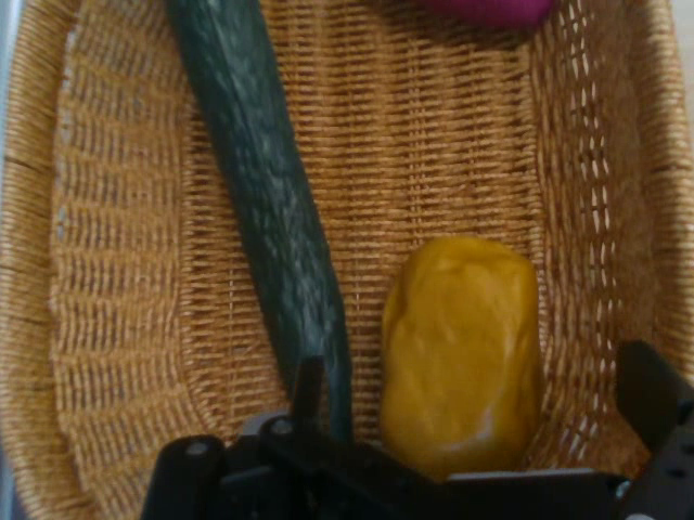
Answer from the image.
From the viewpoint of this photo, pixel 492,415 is 8.4 inches away.
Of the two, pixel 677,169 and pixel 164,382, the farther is pixel 164,382.
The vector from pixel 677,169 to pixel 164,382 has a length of 8.9 inches.
